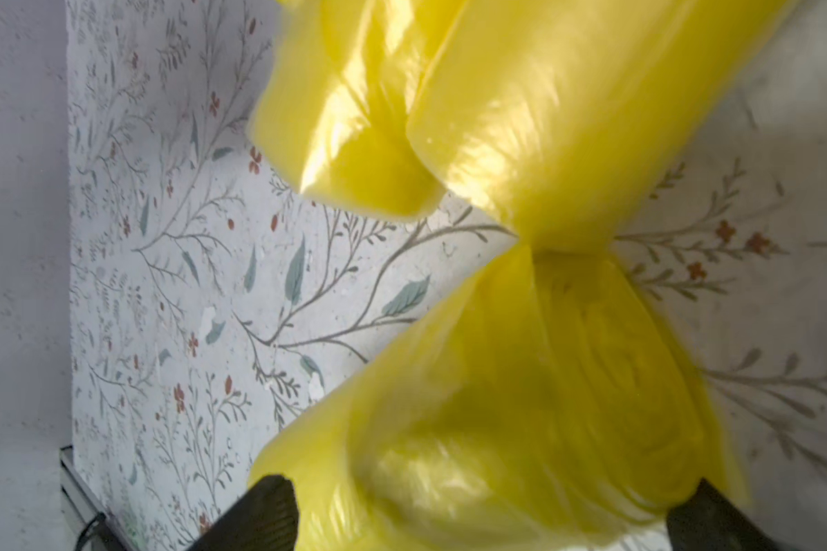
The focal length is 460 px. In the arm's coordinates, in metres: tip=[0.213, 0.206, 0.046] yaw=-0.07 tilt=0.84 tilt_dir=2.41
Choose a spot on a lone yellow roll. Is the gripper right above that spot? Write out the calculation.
Lone yellow roll: pixel (505, 430)
Spot straight below the gripper: (483, 505)
Gap right in the picture ≈ 0.007 m
Gap up in the picture ≈ 0.017 m
Picture right, in the arm's axes = (cos(yaw), sin(yaw)) = (cos(-0.07), sin(-0.07)) = (0.998, -0.070)
Picture up, in the arm's axes = (-sin(yaw), cos(yaw)) = (0.070, 0.998)
Move = gap right × picture right + gap up × picture up = 0.007 × (0.998, -0.070) + 0.017 × (0.070, 0.998) = (0.008, 0.016) m
Goal = tip + move = (0.213, 0.206) + (0.008, 0.016) = (0.221, 0.222) m
Length of the move = √(0.008² + 0.016²) = 0.018 m
Lined up (within 0.02 m)? 0.018 < 0.02, so yes
